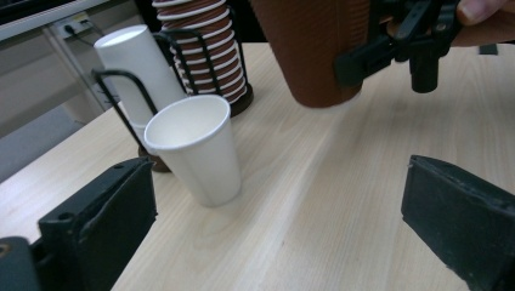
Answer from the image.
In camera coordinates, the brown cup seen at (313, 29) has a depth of 18.0 centimetres.
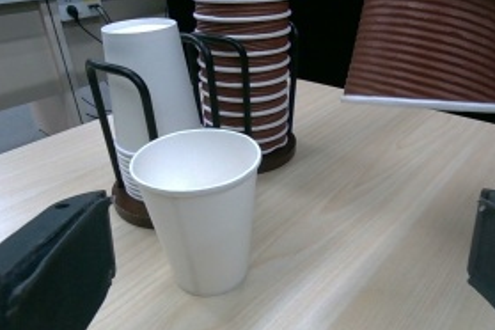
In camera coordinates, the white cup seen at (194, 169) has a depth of 26.0 centimetres.
